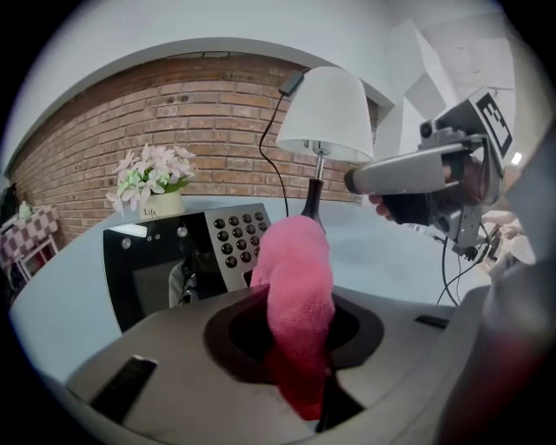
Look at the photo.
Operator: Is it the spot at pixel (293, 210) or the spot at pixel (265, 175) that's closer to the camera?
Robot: spot at pixel (293, 210)
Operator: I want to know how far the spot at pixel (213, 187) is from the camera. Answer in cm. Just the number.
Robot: 53.9
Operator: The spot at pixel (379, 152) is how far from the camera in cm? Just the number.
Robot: 65.2
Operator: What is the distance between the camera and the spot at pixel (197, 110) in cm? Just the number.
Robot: 39.2
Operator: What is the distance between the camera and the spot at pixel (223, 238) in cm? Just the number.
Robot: 10.6
